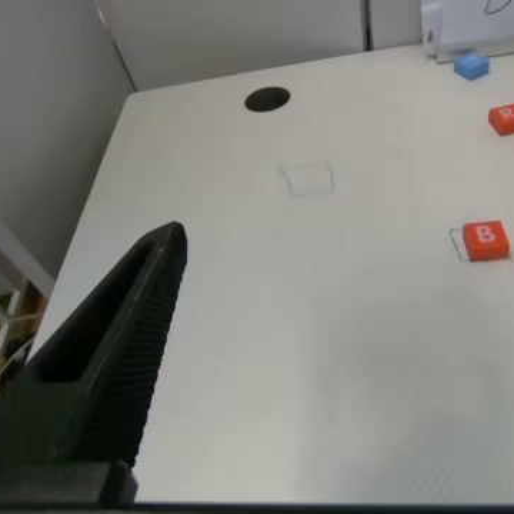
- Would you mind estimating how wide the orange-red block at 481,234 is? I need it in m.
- About 0.034 metres, judging by the image.
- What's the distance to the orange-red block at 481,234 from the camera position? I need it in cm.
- The camera is 37.1 centimetres from the orange-red block at 481,234.
